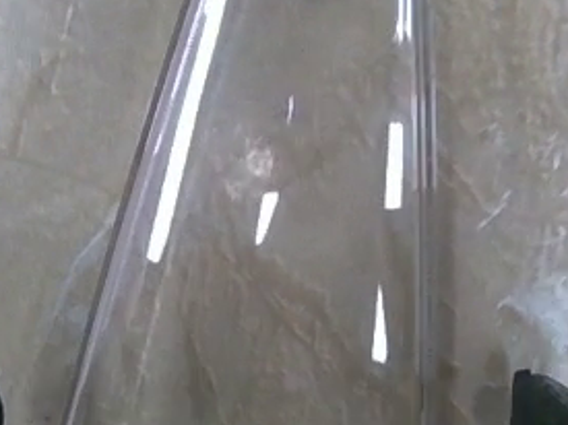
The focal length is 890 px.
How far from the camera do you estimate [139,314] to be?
0.527 feet

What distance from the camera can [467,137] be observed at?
15.4 cm

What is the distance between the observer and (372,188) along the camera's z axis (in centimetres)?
15.6

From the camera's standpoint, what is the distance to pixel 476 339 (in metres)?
0.158

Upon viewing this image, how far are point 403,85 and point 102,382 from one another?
76mm

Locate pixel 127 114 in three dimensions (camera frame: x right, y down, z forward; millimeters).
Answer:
(-27, -17, 157)

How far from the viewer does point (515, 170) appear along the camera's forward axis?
0.154m

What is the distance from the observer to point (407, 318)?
0.518 feet

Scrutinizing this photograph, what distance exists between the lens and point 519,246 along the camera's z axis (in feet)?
0.510

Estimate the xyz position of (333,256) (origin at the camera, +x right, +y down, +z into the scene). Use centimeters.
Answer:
(0.9, 0.8, 15.7)

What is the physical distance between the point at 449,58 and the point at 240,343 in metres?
0.062

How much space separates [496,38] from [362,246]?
0.140ft

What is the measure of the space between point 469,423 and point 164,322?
58 mm

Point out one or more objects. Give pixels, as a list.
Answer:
- clear cover (248, 258)

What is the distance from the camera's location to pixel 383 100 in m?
0.154
